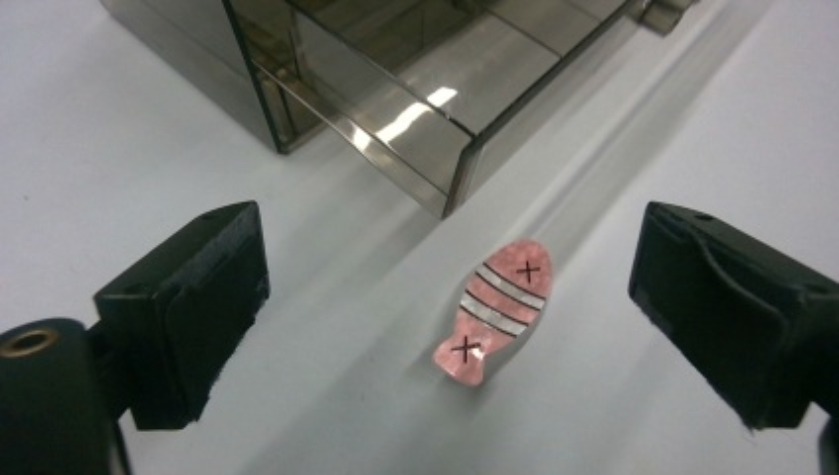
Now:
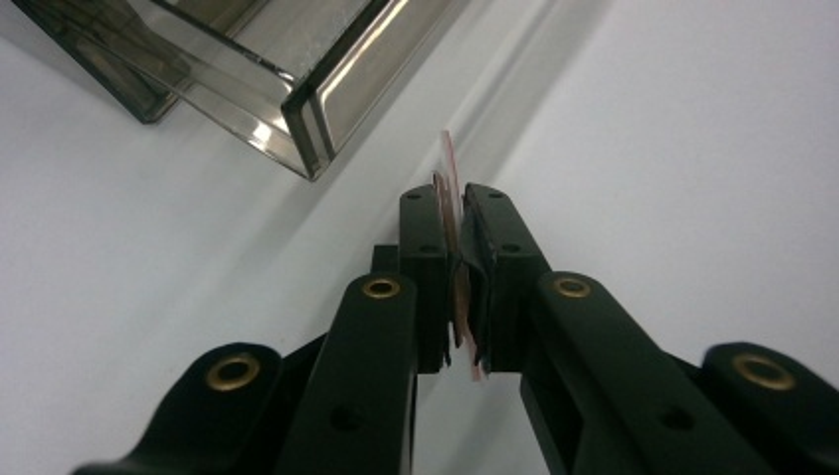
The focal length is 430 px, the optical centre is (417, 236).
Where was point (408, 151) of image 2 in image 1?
[503, 215]
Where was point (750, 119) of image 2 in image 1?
[814, 240]
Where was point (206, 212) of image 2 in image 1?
[319, 235]
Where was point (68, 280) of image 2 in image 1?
hidden
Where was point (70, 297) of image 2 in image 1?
hidden
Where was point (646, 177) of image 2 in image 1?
hidden
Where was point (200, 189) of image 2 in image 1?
[317, 214]
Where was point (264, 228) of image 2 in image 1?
[368, 258]
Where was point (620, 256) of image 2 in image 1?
hidden
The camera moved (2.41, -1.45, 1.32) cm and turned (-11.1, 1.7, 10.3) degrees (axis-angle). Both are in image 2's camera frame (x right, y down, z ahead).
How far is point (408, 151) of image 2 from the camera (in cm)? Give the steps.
Match in image 1: (503, 215)
Lens distortion: small
With the camera's turn undone = (503, 215) rotated by (11.1, -1.7, -10.3) degrees = (479, 116)
Shift in x = 479 - 408 = 71 px
Pixels from centre = 479 - 417 = 62 px
Depth = (focal length * move right - pixels from centre * move ahead) / shift = (430 * 2.41 - 62 * 1.32) / 71 = (1036.3 - 81.84) / 71 = 954.46 / 71 = 13.4 cm
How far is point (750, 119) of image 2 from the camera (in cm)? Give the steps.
Match in image 1: (814, 240)
Lens distortion: small
With the camera's turn undone = (814, 240) rotated by (11.1, -1.7, -10.3) degrees = (790, 86)
Shift in x = 790 - 750 = 40 px
Pixels from centre = 790 - 417 = 373 px
Depth = (focal length * move right - pixels from centre * move ahead) / shift = (430 * 2.41 - 373 * 1.32) / 40 = (1036.3 - 492.36) / 40 = 543.94 / 40 = 13.6 cm
